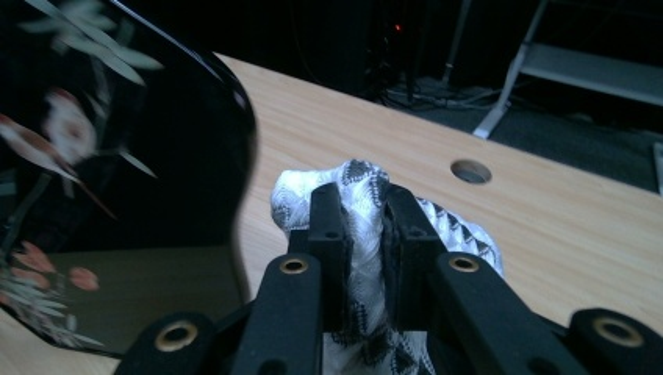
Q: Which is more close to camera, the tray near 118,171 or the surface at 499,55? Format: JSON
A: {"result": "tray near 118,171"}
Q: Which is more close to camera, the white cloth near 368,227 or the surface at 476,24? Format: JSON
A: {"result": "white cloth near 368,227"}
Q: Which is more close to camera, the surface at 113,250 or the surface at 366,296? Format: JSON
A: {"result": "surface at 366,296"}
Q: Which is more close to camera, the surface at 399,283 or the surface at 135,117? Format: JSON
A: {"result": "surface at 399,283"}
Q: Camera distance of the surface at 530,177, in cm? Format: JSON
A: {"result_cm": 41.1}
